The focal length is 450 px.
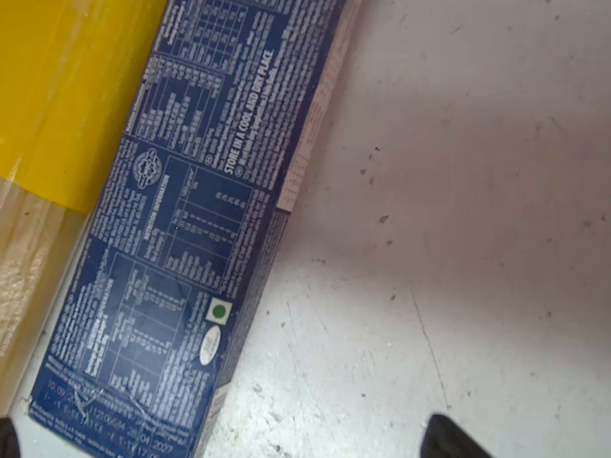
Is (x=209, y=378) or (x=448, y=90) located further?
(x=448, y=90)

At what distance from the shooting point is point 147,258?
15.9 cm

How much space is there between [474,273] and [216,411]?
11.5 centimetres

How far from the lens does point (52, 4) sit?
162 millimetres

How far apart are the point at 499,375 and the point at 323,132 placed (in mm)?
114

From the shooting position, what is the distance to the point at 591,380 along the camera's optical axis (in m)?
0.204

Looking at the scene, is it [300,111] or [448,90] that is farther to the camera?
[448,90]

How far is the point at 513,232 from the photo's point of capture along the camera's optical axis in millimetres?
199

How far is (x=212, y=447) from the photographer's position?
0.199m

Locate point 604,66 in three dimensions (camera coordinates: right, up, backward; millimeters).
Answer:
(113, 61, -197)

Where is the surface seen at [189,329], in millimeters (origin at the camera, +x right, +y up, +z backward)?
(-43, -34, -160)

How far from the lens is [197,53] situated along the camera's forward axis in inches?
6.13

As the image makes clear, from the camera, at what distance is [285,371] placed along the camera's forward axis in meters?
0.197

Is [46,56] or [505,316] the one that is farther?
[505,316]

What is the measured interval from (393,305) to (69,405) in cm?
13.4

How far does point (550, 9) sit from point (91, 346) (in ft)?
0.720

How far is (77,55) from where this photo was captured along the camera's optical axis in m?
0.166

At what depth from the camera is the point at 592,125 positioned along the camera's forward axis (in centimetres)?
19.8

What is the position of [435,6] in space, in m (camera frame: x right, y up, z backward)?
(0.052, 0.087, -0.193)

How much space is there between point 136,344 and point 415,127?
13.8 centimetres

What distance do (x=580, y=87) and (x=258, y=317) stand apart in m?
0.155
